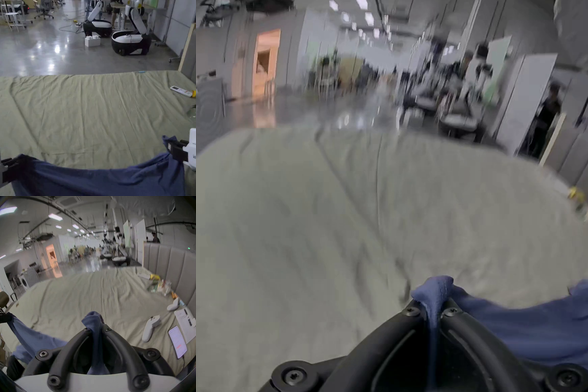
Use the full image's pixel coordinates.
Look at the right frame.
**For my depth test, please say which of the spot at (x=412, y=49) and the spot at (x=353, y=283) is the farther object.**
That's the spot at (x=412, y=49).

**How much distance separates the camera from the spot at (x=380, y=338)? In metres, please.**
It's roughly 0.064 metres from the lens.

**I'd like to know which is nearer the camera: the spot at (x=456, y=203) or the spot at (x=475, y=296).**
I'd say the spot at (x=475, y=296).

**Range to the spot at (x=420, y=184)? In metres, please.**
Around 0.541 metres.

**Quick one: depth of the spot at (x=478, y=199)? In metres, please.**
0.529 metres from the camera.

